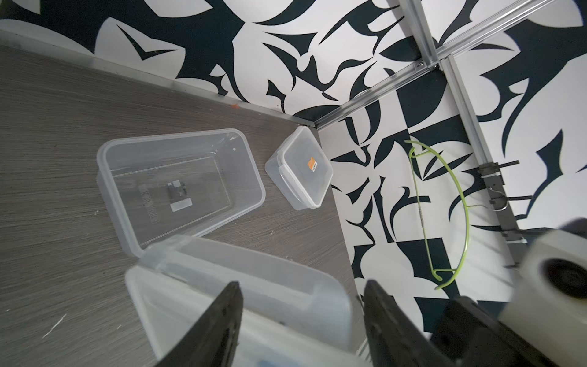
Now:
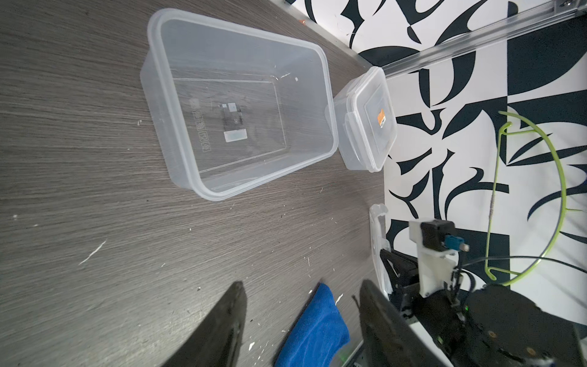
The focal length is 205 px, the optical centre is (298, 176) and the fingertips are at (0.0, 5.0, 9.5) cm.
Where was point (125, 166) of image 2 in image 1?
[84, 248]
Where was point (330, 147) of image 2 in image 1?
[260, 198]
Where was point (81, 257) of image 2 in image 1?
[45, 331]
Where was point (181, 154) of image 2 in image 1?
[123, 232]
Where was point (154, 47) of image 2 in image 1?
[101, 165]
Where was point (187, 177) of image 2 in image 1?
[129, 247]
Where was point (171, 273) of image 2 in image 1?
[127, 333]
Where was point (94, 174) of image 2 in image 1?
[58, 260]
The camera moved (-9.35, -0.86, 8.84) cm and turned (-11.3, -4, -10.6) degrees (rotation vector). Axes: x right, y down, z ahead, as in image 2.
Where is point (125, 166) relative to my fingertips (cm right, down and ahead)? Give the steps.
Match in image 1: (84, 248)
Lens distortion: small
Corrected for the turn = (84, 248) rotated by (11.3, 4, 10.6) degrees = (112, 167)
Parallax in x = 112 − 125 = -13 px
Pixels from centre = 112 − 298 = -186 px
Depth = (focal length × move right − pixels from centre × move ahead) ÷ parallax = (205 × (-9.35) − (-186) × 8.84) ÷ (-13) = (-1916.75 − (-1644.24)) ÷ (-13) = -272.51 ÷ (-13) = 21.0 cm
Right of the camera = (x − centre x) × depth ÷ focal length = (125 − 298) × 21.0 ÷ 205 = -17.7 cm
Down from the camera = (y − centre y) × depth ÷ focal length = (166 − 176) × 21.0 ÷ 205 = -1.0 cm
From the fingertips = (right, down, depth) − fingertips = (-17.7, -1.0, 21.0) − (0.0, 5.0, 9.5) = (-17.7, -6.0, 11.5) cm
Is that point where the fingertips would close? no
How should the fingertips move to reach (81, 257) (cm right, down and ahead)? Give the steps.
Match in image 1: (45, 331)
Lens distortion: small, but non-square pixels can throw off triangulation
Depth ≈ 18.6 cm
Right of the camera ≈ -19.7 cm
Down from the camera ≈ 6.9 cm
From the fingertips = (right, down, depth) − fingertips = (-19.7, 6.9, 18.6) − (0.0, 5.0, 9.5) = (-19.7, 1.9, 9.1) cm
Is that point where the fingertips would close? no
